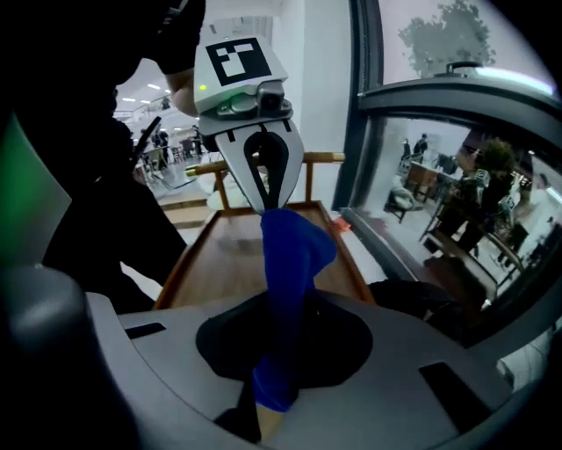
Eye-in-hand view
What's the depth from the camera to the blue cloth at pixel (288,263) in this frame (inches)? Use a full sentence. The blue cloth at pixel (288,263) lies at roughly 3.8 inches from the camera.
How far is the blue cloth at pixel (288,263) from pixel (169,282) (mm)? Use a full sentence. The direct distance between the blue cloth at pixel (288,263) and pixel (169,282) works out to 205 millimetres.
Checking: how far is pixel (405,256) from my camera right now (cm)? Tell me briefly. Looking through the camera, pixel (405,256) is about 48.6 centimetres away.
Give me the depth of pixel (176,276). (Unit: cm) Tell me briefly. The range from the camera to pixel (176,276) is 17.4 centimetres.
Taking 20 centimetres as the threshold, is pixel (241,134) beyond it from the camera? no
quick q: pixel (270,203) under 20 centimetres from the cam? yes
